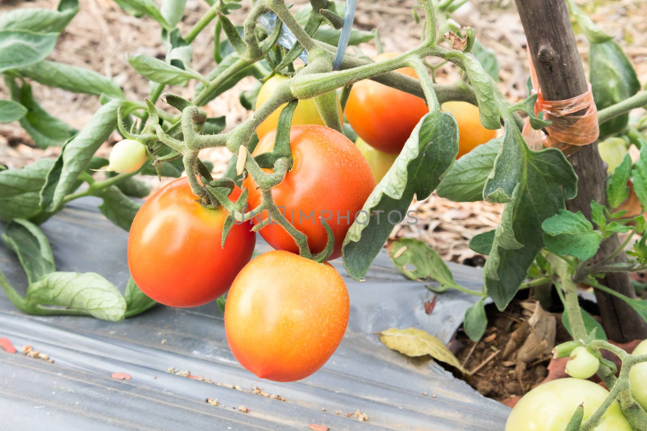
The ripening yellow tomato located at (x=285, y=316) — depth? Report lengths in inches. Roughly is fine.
It's roughly 15 inches from the lens.
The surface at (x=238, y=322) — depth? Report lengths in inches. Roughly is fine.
It's roughly 15 inches from the lens.
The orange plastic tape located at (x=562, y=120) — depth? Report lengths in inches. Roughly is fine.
It's roughly 20 inches from the lens.
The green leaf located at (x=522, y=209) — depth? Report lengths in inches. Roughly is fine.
It's roughly 18 inches from the lens.
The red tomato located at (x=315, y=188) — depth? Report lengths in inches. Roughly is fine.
It's roughly 16 inches from the lens.
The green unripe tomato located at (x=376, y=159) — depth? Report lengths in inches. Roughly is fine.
It's roughly 24 inches from the lens.
